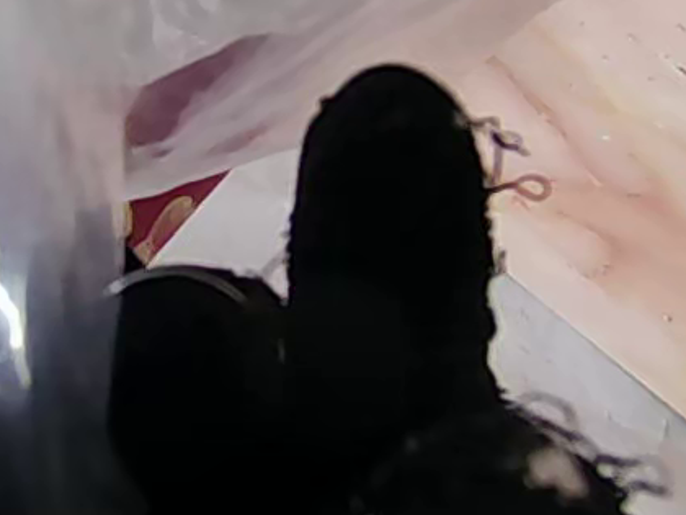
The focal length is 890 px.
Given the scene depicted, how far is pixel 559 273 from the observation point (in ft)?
1.556

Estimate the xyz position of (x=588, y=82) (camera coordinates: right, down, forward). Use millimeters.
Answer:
(76, -56, 300)

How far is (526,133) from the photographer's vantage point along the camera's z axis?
364 millimetres

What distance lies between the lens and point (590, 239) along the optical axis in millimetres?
409

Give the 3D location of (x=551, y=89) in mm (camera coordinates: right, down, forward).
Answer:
(69, -58, 319)

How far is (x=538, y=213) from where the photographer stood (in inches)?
16.80

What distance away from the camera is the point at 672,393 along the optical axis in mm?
503

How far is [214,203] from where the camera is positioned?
1.693 feet

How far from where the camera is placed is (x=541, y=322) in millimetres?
536

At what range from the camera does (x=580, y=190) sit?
0.372 metres

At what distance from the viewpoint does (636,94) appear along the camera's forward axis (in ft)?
0.940

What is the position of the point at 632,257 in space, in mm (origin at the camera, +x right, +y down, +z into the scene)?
(116, 0, 393)
